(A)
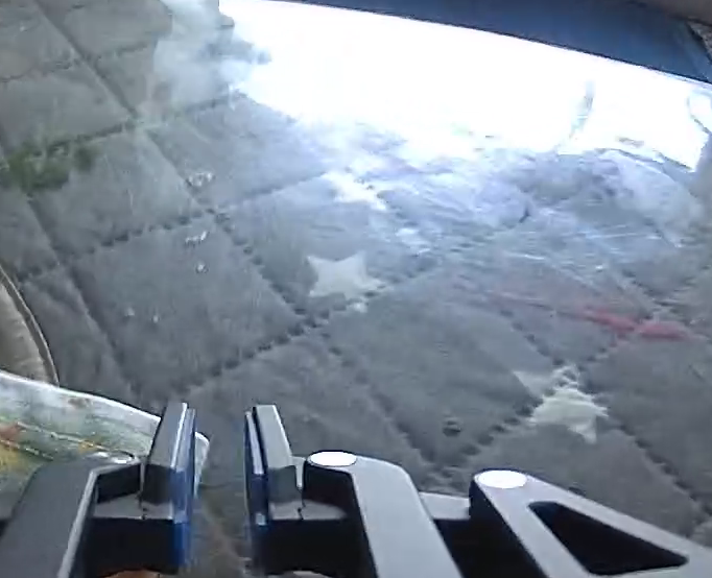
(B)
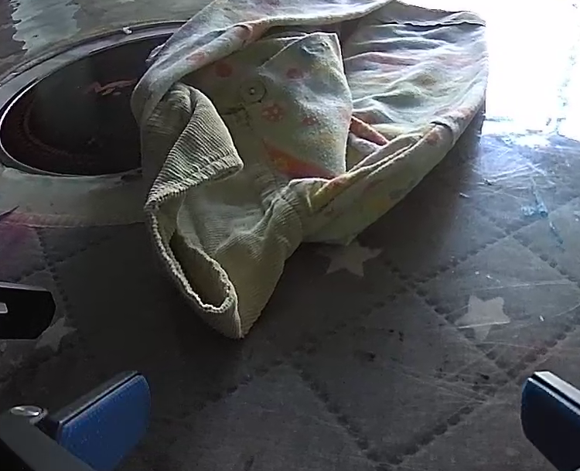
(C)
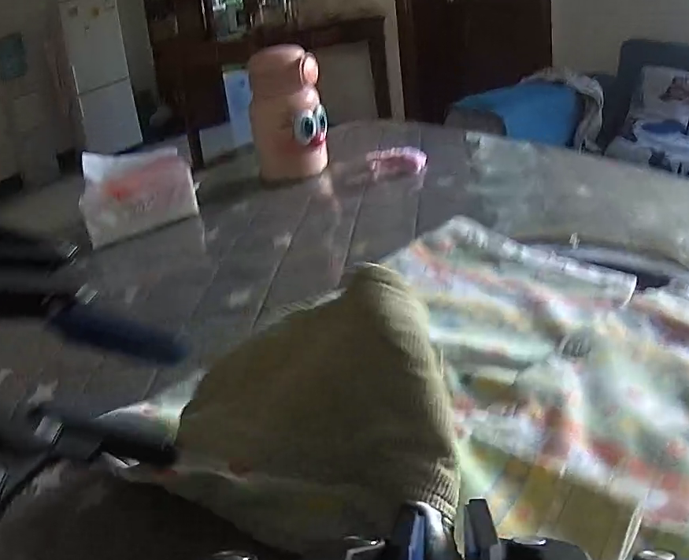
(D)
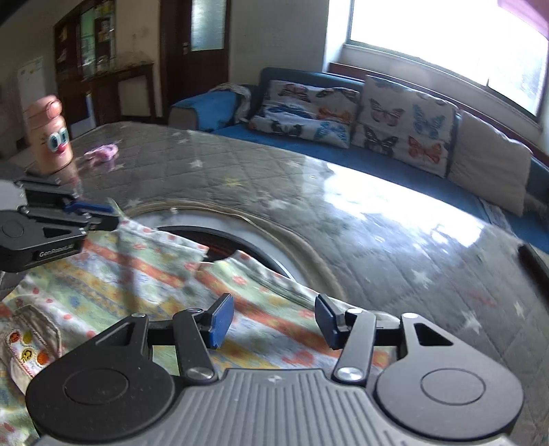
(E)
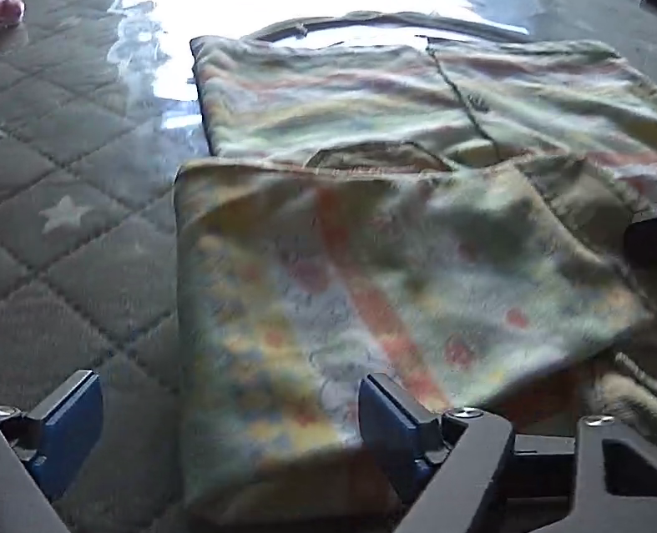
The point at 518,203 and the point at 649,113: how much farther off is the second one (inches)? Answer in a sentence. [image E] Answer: The point at 649,113 sits 4.9 inches further back.
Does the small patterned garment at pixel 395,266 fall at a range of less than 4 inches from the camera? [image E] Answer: No.
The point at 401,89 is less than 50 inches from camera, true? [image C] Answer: No.
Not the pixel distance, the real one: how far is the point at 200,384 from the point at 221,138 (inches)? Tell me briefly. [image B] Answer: Close to 3.4 inches.
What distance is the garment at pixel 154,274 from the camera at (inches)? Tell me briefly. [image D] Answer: Roughly 8.1 inches.
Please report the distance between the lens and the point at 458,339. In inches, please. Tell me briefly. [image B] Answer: Roughly 7.3 inches.
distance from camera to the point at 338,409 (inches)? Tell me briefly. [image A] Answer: Somewhere near 7.7 inches.
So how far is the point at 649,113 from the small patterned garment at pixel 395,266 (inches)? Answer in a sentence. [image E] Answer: I get 10.1 inches.
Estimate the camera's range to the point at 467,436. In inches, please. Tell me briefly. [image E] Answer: 3.8 inches.
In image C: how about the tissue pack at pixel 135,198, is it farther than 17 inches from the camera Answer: Yes.
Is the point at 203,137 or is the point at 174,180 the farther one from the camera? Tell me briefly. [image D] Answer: The point at 203,137, by depth.
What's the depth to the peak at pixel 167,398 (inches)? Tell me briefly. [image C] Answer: Approximately 12.6 inches.
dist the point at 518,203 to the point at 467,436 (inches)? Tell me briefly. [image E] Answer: Somewhere around 6.2 inches.
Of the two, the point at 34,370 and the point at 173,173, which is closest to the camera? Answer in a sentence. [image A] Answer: The nearer one is the point at 34,370.
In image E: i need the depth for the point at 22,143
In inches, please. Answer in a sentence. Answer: The camera is 11.7 inches from the point at 22,143.
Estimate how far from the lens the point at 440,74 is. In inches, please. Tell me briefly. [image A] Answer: Close to 13.2 inches.
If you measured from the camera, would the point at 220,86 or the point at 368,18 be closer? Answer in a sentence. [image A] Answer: The point at 220,86 sits closer.
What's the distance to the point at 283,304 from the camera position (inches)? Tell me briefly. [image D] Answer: 7.7 inches, roughly.
